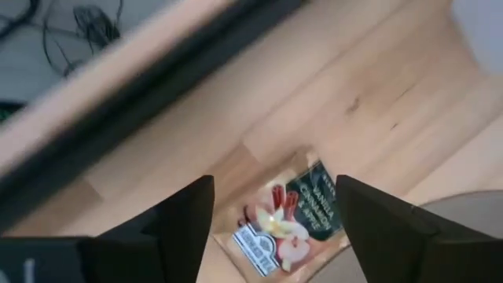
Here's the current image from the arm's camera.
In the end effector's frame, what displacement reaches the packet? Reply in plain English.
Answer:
0.2 inches to the right, 1.8 inches down and 1.0 inches forward, relative to the hand.
